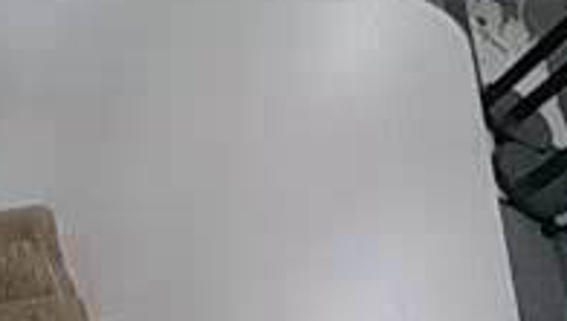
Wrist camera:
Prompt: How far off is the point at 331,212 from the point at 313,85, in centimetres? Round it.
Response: Straight line: 12 cm.

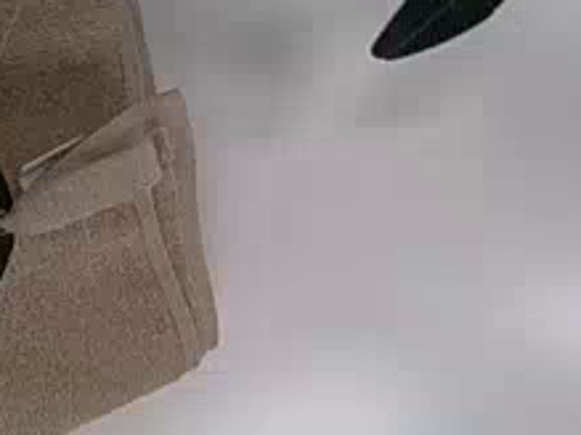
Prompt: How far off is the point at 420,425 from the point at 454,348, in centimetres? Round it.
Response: Straight line: 6 cm.

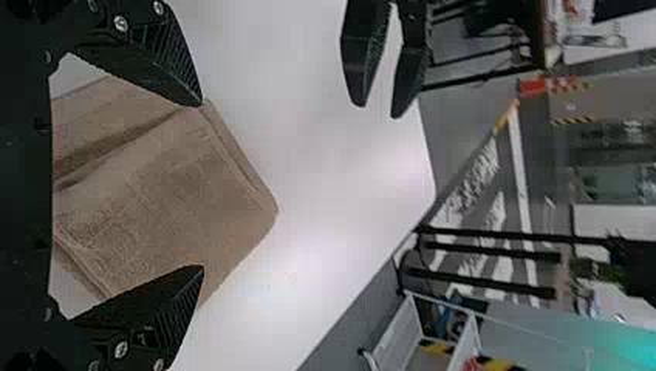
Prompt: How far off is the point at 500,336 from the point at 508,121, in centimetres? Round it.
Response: Straight line: 354 cm.

